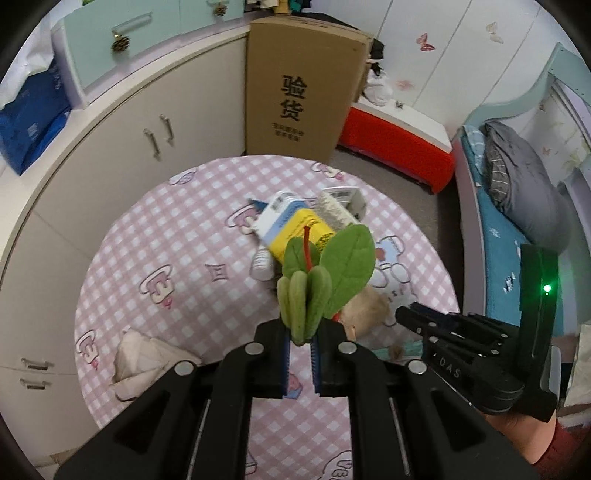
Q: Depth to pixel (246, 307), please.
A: 246 millimeters
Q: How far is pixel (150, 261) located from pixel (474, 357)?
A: 346 millimeters
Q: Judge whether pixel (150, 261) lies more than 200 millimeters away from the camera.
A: yes
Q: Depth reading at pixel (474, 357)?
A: 107 millimeters
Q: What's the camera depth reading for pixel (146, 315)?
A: 220 millimeters
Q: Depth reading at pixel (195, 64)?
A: 464 millimeters
